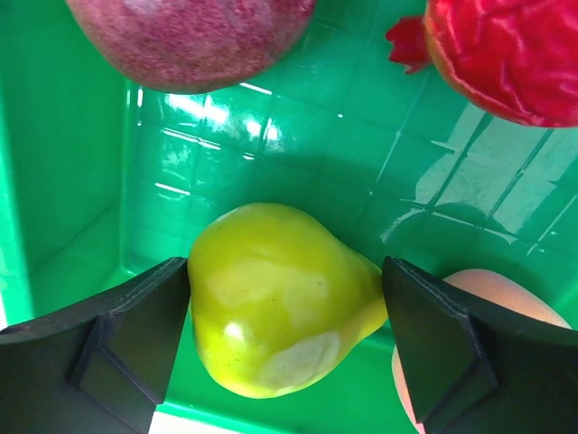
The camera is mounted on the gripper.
- the red fruit at pixel <507, 53> camera range: 2.8 inches.
- est. distance the yellow pear at pixel <285, 298> to the red fruit at pixel <507, 53>: 3.3 inches.
- breadth of the yellow pear at pixel <285, 298>: 2.5 inches.
